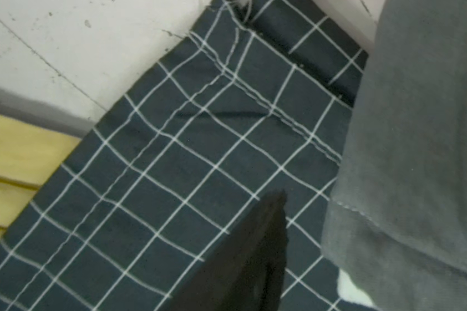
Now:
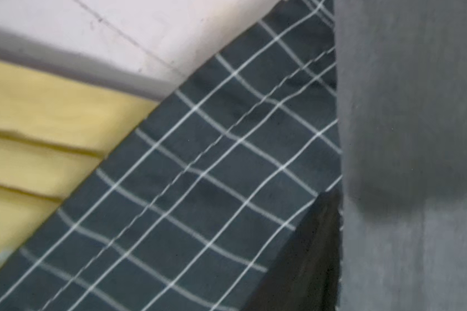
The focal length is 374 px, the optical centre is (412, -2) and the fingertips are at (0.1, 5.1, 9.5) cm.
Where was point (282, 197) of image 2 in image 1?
[188, 229]
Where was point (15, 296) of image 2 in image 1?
out of view
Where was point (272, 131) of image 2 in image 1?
[168, 163]
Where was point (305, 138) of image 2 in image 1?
[202, 169]
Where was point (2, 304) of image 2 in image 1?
out of view
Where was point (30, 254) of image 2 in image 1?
out of view
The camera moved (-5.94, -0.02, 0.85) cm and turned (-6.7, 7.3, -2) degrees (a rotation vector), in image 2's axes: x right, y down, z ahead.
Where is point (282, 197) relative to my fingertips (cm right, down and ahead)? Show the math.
Same point in image 1: (188, 229)
Lens distortion: small
Without the rotation = (188, 229) rotated by (6.7, -7.3, 2) degrees = (127, 181)
Disparity in x = 127 - 282 = -155 px
Pixels from centre = 127 - 412 = -285 px
Depth = (focal length * move right - pixels from centre * move ahead) / disparity = (374 * (-5.94) - (-285) * 0.85) / (-155) = (-2221.56 - (-242.25)) / (-155) = -1979.31 / (-155) = 12.8 cm
Right of the camera: about -4.5 cm
Down from the camera: about 6.4 cm
Offset = (right, down, depth) - fingertips = (-4.5, 6.4, 12.8) - (0.1, 5.1, 9.5) = (-4.6, 1.3, 3.3) cm
If I closed now, would that point be between the fingertips? no
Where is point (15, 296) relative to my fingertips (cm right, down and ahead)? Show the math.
Same point in image 1: out of view, so can't triangulate
Estimated depth: about 12.0 cm
Right of the camera: about -12.8 cm
Down from the camera: about 9.0 cm
Offset = (right, down, depth) - fingertips = (-12.8, 9.0, 12.0) - (0.1, 5.1, 9.5) = (-12.9, 3.9, 2.5) cm
If I closed now, would that point be between the fingertips? no
